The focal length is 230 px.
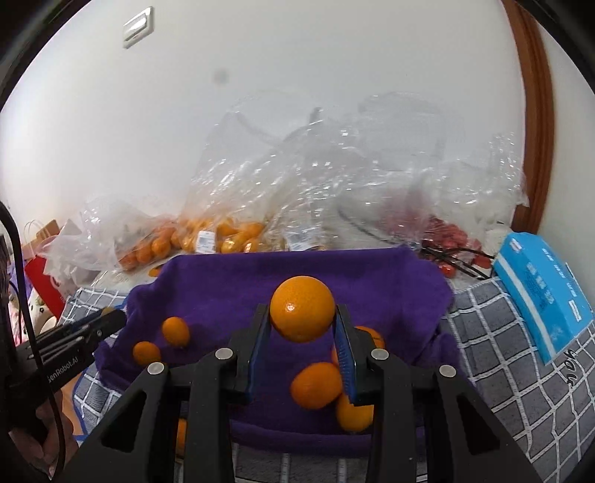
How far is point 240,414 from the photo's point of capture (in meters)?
0.153

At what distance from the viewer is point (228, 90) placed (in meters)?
0.301

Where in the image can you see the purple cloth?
(298, 271)

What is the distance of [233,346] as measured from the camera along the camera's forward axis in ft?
0.272

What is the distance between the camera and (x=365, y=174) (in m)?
0.233

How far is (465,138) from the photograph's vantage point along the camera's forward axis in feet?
0.978

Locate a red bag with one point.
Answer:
(41, 282)

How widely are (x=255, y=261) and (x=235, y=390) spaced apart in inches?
9.01

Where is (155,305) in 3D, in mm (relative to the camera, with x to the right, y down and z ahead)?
(-187, 68, 245)

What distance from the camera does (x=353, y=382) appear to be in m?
0.068

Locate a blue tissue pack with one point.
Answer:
(539, 294)

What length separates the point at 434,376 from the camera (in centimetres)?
6.4

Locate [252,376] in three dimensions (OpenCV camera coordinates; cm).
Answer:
(-1.7, 4.3, 7.0)

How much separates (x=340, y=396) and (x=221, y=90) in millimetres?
445

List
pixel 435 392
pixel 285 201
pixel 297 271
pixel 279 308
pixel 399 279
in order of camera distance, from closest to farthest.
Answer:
1. pixel 435 392
2. pixel 279 308
3. pixel 399 279
4. pixel 297 271
5. pixel 285 201

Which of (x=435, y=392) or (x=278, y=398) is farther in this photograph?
(x=278, y=398)

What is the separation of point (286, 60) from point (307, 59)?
0.033 meters

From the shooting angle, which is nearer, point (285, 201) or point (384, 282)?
point (384, 282)

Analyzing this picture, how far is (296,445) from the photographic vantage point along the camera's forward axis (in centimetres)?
11.1

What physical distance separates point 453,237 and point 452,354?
19.0 centimetres

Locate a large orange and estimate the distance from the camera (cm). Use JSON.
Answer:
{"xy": [302, 313], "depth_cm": 10.4}
